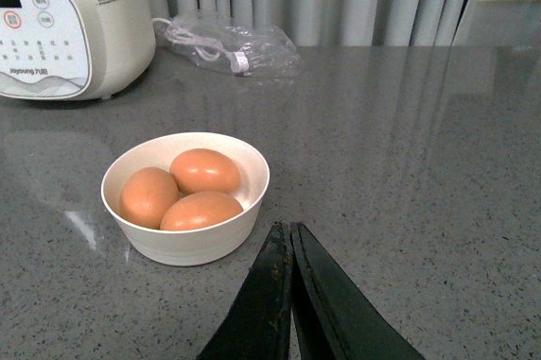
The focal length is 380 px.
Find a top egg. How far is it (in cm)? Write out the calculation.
Location: (200, 169)
Edge pixels: (170, 171), (238, 170)
Size in pixels = √((238 - 170)² + (171 - 170)²) = 68 px
Physical size ≈ 5.2 cm
Depth = focal length · physical size / size in pixels = 380 · 5.2 / 68 = 29.1 cm
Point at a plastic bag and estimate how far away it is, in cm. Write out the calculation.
Location: (217, 44)
Edge pixels: (220, 70), (231, 25)
Size in pixels = √((231 - 220)² + (70 - 25)²) = 46 px
Physical size ≈ 7.1 cm
Depth = focal length · physical size / size in pixels = 380 · 7.1 / 46 = 58.7 cm
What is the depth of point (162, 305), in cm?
23.0
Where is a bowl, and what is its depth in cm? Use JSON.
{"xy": [198, 247], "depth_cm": 23.2}
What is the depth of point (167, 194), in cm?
26.2
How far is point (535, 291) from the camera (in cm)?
23.5
